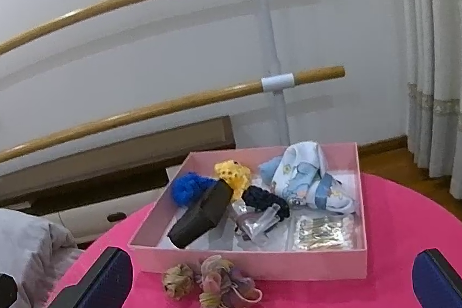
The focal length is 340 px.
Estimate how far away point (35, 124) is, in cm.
143.9
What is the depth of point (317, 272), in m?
0.330
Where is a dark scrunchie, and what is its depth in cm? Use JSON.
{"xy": [268, 199], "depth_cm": 40.9}
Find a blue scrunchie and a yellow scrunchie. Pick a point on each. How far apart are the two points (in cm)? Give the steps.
Blue scrunchie: at (187, 186), depth ≈ 47.4 cm
Yellow scrunchie: at (233, 172), depth ≈ 49.6 cm
Gap in the image plane ≈ 6.8 cm
Depth gap = 49.6 − 47.4 = 2.2 cm
Distance = √(gap in the image plane² + depth gap²) = √(6.8² + 2.2²) = 7.1 cm
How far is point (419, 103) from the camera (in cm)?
145.4
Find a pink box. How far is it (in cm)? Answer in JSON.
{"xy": [252, 265], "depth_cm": 33.9}
